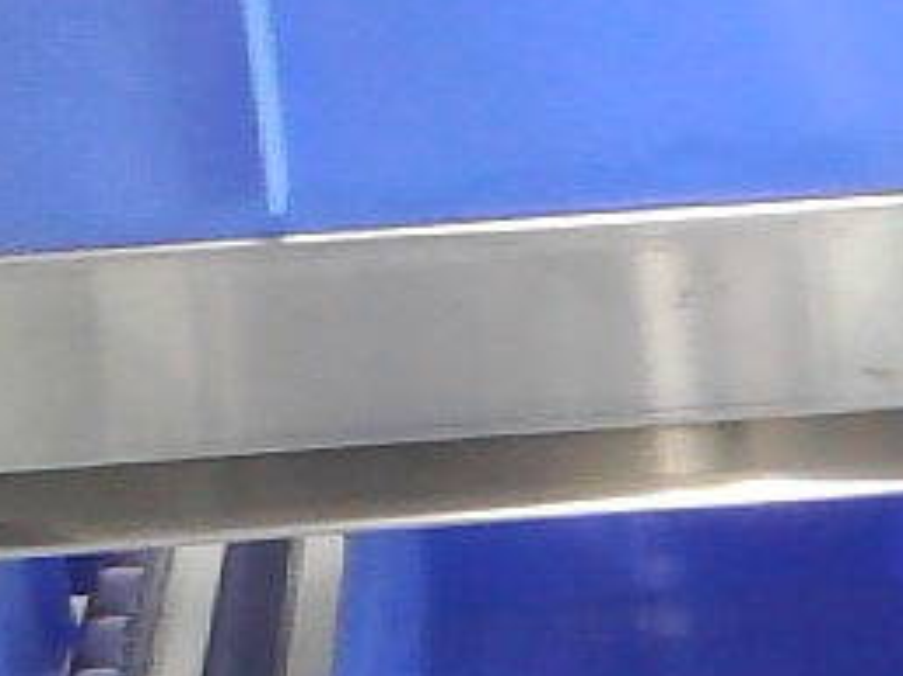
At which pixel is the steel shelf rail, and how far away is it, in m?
(355, 376), 0.428 m
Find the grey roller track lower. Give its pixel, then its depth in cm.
(138, 653), 99.5 cm
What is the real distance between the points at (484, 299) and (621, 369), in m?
0.04
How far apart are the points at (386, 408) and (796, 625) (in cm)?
61.0
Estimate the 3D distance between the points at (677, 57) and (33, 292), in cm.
16.2
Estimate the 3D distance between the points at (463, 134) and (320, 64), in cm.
3.6
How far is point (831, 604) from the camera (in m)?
1.00
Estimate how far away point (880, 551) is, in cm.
99.8
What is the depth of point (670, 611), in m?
1.01
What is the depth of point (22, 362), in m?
0.42
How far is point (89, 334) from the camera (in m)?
0.42
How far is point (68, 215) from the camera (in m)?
0.40
